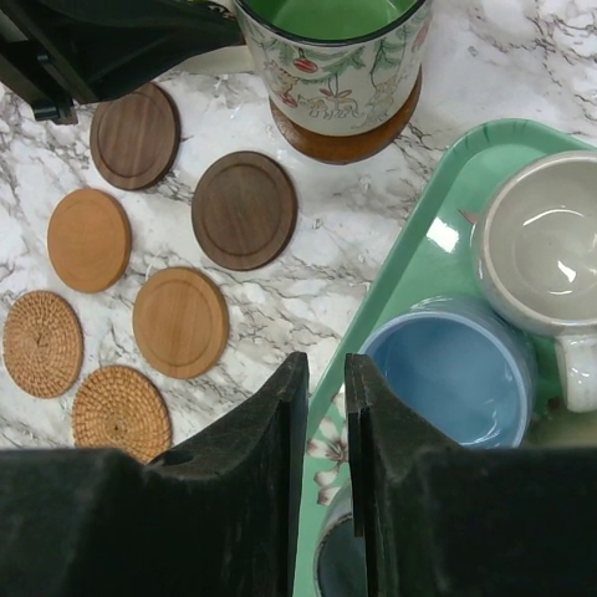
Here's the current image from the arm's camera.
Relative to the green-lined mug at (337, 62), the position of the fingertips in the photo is lower.
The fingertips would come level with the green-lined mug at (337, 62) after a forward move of 6 inches.
